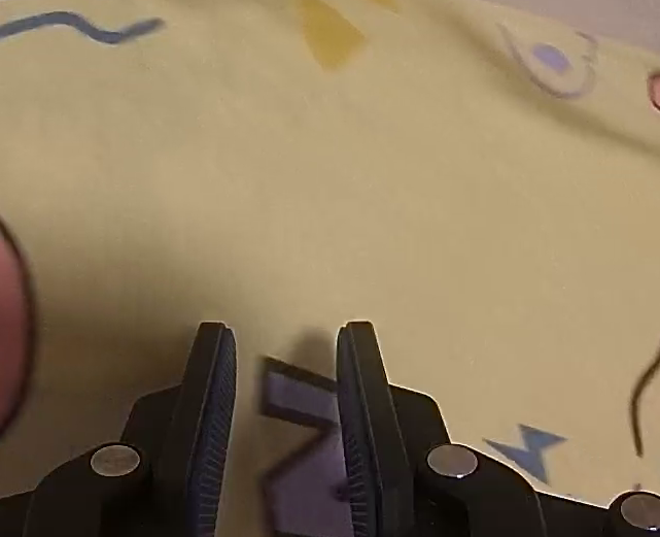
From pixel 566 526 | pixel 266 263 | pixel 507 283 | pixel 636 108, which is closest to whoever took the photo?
pixel 566 526

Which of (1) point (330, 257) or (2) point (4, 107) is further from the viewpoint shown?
(1) point (330, 257)

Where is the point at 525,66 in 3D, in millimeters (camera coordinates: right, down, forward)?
(59, -58, 176)

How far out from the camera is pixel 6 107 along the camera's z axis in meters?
0.115

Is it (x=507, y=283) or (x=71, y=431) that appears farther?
(x=507, y=283)

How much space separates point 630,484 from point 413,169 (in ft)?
0.351

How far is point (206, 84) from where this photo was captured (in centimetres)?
13.5

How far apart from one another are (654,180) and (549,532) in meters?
0.152

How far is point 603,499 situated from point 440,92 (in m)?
0.118

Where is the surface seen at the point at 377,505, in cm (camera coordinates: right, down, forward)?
(0.6, 3.0, 7.7)

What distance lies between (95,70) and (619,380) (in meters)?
0.155

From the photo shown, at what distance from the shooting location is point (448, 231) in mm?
152

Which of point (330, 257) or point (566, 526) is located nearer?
point (566, 526)

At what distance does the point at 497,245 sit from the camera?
0.157 metres

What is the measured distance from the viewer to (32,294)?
110 mm

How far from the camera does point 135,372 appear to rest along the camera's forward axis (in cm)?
11.5

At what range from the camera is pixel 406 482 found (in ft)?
0.260

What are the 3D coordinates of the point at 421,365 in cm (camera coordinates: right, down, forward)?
(2.0, 2.2, 14.0)

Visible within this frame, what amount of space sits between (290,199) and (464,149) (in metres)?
0.051

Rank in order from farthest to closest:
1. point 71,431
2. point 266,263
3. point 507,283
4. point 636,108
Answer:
point 636,108, point 507,283, point 266,263, point 71,431

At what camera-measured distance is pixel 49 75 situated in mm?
120

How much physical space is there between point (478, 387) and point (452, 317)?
1.7 cm

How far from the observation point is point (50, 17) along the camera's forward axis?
4.80 inches
